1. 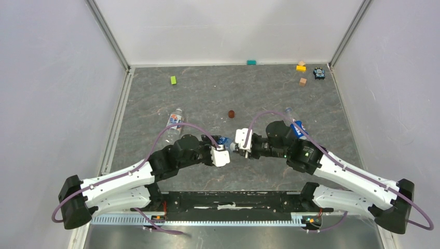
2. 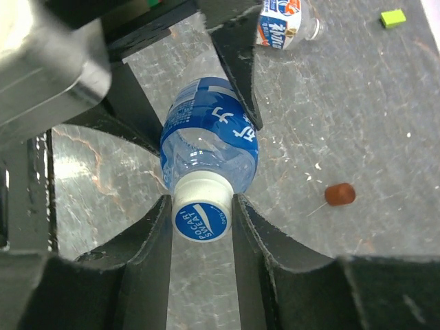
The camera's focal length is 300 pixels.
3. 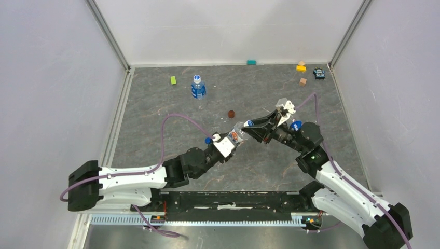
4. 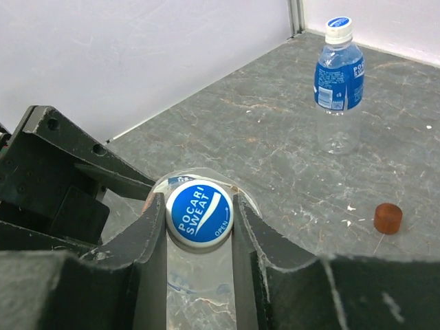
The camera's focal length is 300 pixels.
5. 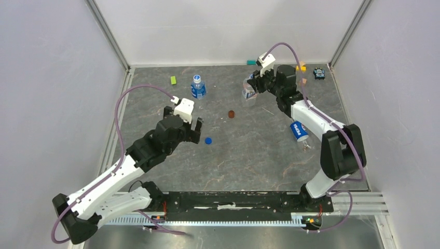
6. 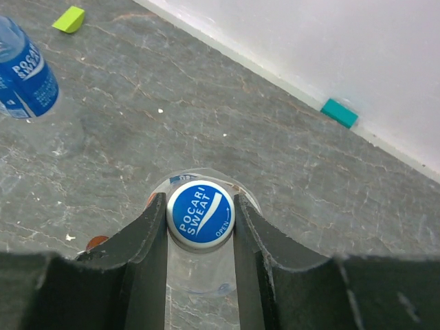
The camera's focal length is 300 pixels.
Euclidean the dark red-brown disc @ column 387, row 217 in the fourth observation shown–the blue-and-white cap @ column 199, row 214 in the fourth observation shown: 329 mm
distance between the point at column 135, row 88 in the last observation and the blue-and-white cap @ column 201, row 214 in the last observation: 357 mm
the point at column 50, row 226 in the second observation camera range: 309 mm
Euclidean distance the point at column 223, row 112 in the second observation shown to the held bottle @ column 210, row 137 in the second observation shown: 21 mm
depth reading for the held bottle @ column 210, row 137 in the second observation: 165 mm
